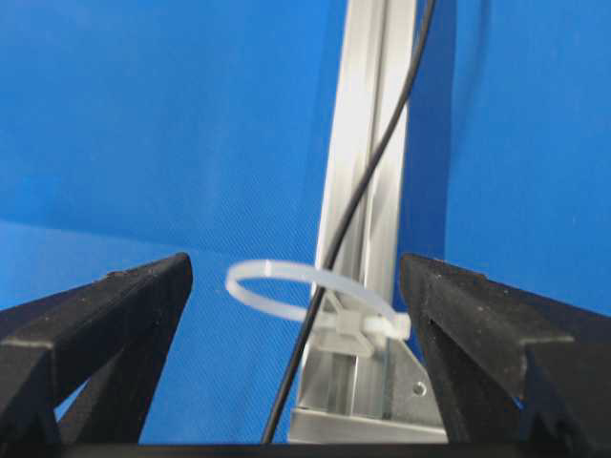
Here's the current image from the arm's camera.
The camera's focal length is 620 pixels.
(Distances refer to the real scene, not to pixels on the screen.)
The vector from point <163, 133> to point <255, 75> has a length of 5.0cm.
The estimated depth of point <163, 133> from the camera is 27.5cm.
When point <260, 31> and point <400, 153> are compared by camera distance, the farther is point <260, 31>.
The z-distance from the camera to point <368, 101> is 25.2cm.
The distance from the camera to point <299, 175> is 26.7cm.
The photo places point <255, 75> at a depth of 28.5cm.
